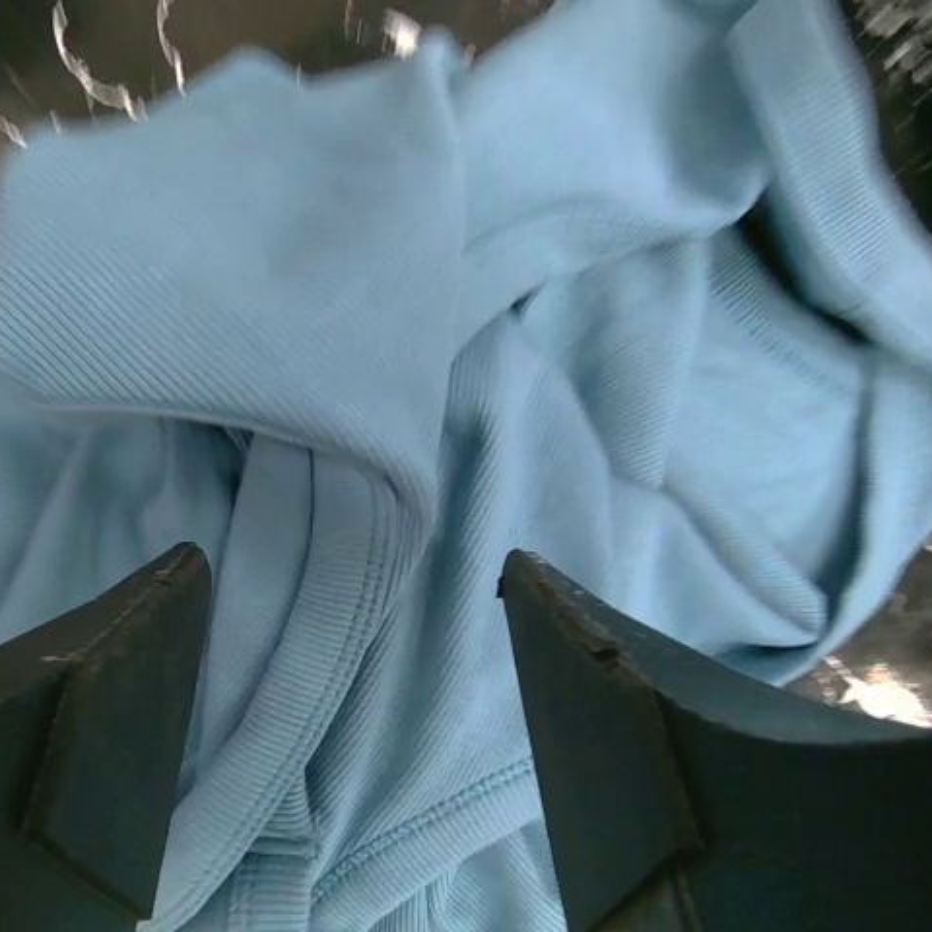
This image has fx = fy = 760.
Query: How far must the end effector move forward until its tips are level with the cloth @ (364, 331) (mm)? Number only.
Result: 26
